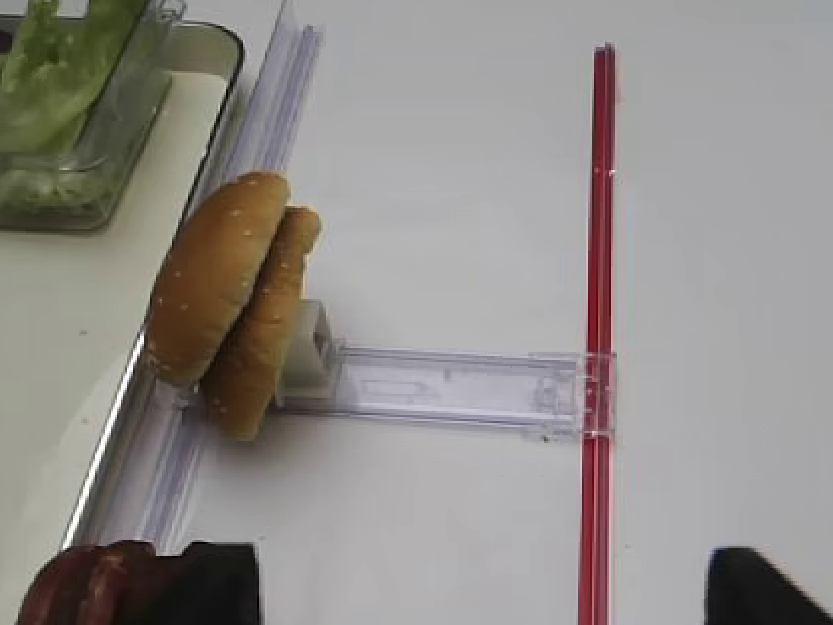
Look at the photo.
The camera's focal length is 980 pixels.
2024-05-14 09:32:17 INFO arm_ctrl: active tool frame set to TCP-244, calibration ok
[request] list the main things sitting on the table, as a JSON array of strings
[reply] ["sesame bun", "lettuce in a clear container", "cream tray", "clear plastic rails", "small white block", "red strip", "reddish-brown object"]
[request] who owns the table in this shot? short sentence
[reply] I can't tell who owns the table from the photo.
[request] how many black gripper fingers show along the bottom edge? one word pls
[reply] Two
[request] Is the target, the spot at pixel (x=83, y=601), left or right of where the fingers are?
[reply] Left
[request] How far off is the spot at pixel (x=83, y=601) from whoever took this picture? No need to be exact.
[reply] Approximately 0.29 metres
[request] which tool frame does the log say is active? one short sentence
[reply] The active tool frame is TCP-244.
